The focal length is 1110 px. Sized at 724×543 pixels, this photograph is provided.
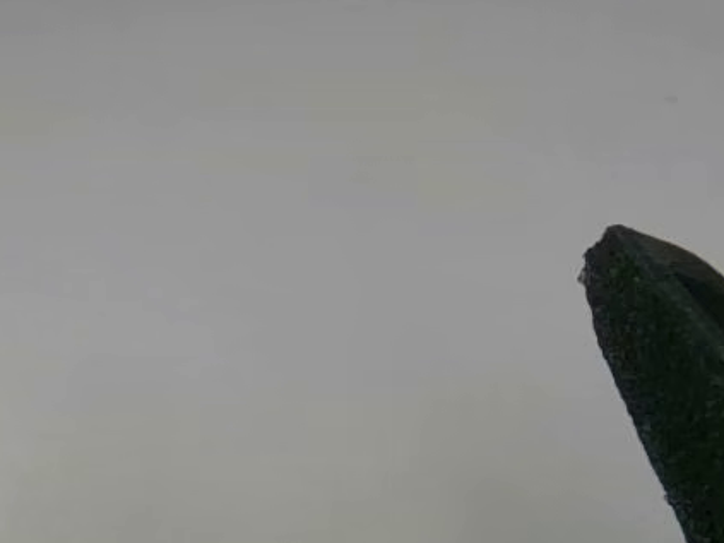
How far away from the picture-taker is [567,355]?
306mm

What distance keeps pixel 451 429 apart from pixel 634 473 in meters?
0.041

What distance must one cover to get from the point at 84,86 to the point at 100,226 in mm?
82

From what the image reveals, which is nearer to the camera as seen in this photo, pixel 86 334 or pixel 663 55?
pixel 86 334

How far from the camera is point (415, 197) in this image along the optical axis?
352mm

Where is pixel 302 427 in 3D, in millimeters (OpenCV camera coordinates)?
(-16, 39, 278)

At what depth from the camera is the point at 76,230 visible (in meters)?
0.328

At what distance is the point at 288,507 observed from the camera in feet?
0.846

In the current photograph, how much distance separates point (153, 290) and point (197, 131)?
0.081 metres

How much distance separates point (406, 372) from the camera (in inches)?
11.61

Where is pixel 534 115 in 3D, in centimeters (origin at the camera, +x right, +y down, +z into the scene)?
(5.4, -5.1, 39.2)

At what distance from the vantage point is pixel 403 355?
300 millimetres

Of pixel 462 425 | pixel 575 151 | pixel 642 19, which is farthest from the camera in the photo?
pixel 642 19

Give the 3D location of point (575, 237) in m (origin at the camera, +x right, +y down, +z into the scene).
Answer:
(0.058, -0.010, 0.343)

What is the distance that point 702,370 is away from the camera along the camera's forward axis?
11.1 centimetres

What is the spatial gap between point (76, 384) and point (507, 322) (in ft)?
0.381

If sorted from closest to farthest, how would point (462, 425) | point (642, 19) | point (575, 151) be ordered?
point (462, 425) → point (575, 151) → point (642, 19)

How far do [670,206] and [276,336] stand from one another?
129 mm

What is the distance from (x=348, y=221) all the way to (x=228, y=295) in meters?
0.048

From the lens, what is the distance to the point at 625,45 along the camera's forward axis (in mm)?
431

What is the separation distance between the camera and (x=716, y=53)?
1.409 ft

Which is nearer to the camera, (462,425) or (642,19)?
(462,425)
